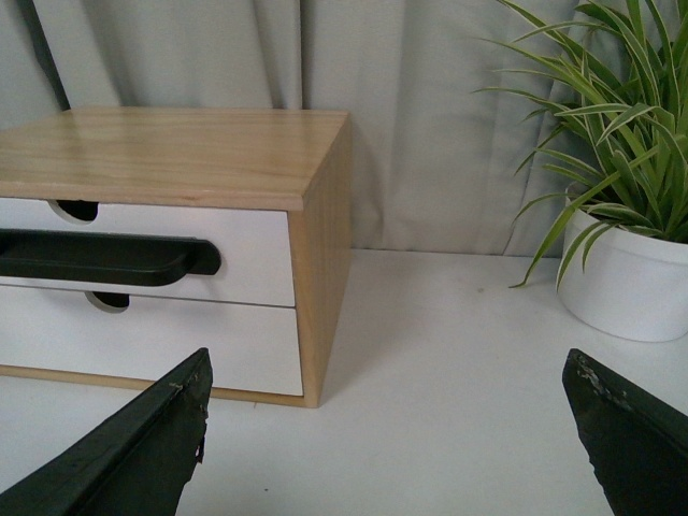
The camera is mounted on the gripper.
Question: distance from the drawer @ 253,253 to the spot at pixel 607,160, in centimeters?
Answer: 36

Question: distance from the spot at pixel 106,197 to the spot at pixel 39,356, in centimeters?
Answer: 21

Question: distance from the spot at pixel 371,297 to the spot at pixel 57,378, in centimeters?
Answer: 34

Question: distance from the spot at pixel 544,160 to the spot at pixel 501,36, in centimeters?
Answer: 15

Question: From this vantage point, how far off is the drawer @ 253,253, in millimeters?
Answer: 302

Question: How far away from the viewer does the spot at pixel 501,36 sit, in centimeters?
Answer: 46

